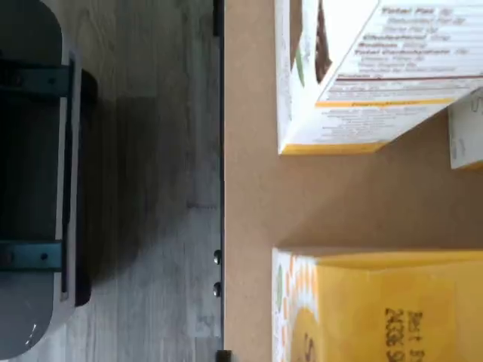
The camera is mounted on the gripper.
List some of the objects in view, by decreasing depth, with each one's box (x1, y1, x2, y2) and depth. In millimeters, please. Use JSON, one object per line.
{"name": "white food box", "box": [448, 88, 483, 170], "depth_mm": 231}
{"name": "white food box", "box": [275, 0, 483, 155], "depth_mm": 128}
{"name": "yellow cardboard box", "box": [272, 250, 483, 362], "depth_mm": 108}

